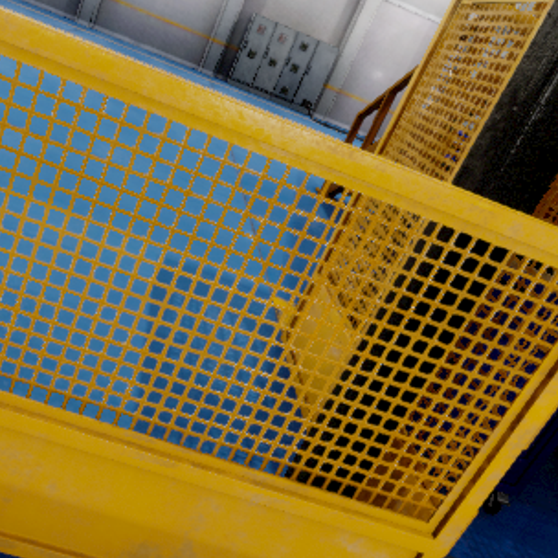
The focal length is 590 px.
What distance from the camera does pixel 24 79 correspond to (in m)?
7.33

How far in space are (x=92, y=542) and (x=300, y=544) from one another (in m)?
0.64

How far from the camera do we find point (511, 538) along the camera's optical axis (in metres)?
3.10

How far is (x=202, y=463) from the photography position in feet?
5.62

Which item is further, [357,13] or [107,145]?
[357,13]

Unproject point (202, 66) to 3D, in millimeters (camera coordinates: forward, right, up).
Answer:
(17998, -2495, 6734)

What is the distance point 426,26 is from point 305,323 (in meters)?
17.8

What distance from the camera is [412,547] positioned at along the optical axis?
1918mm

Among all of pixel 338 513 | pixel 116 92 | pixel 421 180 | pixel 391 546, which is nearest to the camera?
pixel 116 92

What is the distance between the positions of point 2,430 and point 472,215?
1.36 metres

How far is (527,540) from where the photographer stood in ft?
10.3

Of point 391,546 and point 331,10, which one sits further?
point 331,10

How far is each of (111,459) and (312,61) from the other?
59.1 feet

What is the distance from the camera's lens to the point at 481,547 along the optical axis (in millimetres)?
2921

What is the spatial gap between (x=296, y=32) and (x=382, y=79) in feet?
11.1

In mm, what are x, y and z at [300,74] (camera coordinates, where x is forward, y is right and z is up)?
(18185, 527, 6403)

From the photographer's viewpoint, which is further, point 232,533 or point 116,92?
point 232,533

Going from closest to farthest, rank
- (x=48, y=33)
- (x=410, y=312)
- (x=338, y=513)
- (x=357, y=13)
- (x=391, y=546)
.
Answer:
(x=48, y=33), (x=410, y=312), (x=338, y=513), (x=391, y=546), (x=357, y=13)

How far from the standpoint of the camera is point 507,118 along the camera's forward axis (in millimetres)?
1850

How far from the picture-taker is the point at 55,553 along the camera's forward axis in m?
1.76

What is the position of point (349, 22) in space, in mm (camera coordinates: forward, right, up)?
(18378, 2059, 8024)

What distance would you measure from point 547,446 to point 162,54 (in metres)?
17.5

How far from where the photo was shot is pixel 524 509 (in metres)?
3.39
